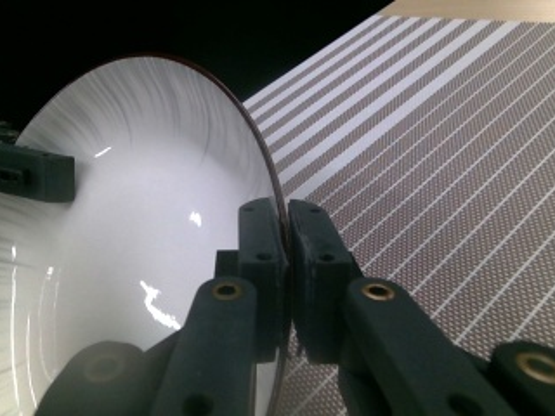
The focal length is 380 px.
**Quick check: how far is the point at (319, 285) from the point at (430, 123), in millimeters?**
217 mm.

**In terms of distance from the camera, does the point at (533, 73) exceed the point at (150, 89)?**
Yes.

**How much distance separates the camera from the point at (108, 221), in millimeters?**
171 mm.

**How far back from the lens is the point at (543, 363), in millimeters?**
56 mm.

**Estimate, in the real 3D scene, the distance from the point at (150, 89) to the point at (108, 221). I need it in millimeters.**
65 mm.

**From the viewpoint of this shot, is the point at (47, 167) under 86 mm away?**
No.

